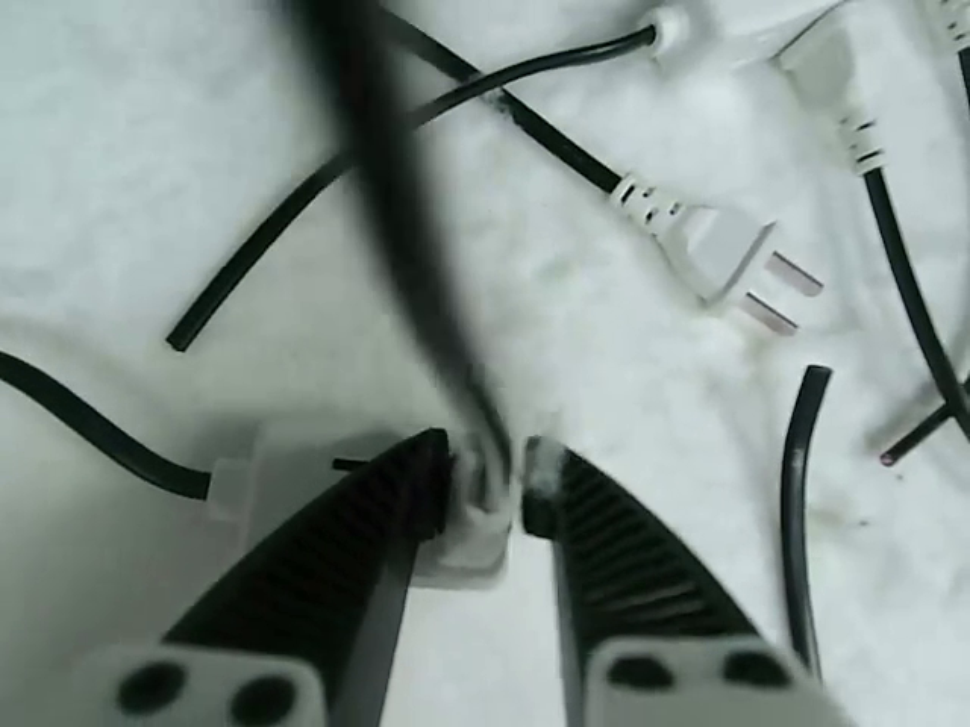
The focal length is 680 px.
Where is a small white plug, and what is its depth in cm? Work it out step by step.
Position in the image: (719, 249)
Edge pixels: (697, 294), (728, 210)
Size in pixels = √((728 - 697)² + (294 - 210)²) = 90 px
Actual size ≈ 2.1 cm
Distance from the camera = focal length × actual size / size in pixels = 680 × 2.1 / 90 = 15.9 cm
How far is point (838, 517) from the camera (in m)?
0.16
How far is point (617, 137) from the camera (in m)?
0.16
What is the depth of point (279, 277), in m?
0.14
